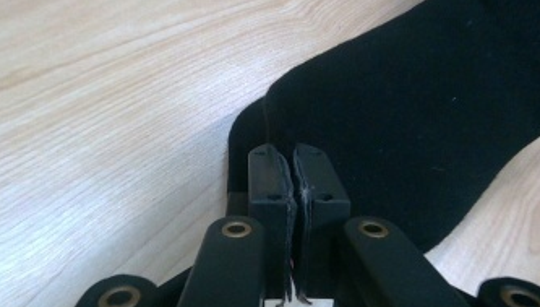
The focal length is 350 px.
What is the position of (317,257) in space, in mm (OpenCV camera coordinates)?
(10, 23, 79)

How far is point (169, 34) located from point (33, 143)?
89 millimetres

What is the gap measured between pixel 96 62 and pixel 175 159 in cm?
6.7

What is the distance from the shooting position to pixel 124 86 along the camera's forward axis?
0.17m

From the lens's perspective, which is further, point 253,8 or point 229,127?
point 253,8

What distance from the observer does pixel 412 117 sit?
0.584 feet

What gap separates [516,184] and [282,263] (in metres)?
0.18

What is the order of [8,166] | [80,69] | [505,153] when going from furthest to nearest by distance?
[505,153], [80,69], [8,166]

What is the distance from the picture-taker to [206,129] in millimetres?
171

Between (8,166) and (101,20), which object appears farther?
(101,20)

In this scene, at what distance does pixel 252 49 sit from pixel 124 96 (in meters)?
0.07

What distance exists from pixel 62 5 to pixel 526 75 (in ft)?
0.85

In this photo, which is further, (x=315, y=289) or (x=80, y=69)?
(x=80, y=69)

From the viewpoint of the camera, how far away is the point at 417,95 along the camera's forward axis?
0.605 feet

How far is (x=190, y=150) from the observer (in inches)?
6.46

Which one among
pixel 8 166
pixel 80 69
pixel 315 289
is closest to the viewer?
pixel 315 289

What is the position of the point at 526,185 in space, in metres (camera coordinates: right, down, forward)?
(0.139, 0.018, 0.197)

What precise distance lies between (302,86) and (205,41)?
6.2cm

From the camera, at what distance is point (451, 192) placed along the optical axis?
0.17m

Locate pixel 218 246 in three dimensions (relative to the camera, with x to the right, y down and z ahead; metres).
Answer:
(-0.010, 0.018, 0.067)

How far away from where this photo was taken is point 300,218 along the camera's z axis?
0.08m

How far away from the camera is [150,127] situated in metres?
0.16

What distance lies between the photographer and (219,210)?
15.4 centimetres
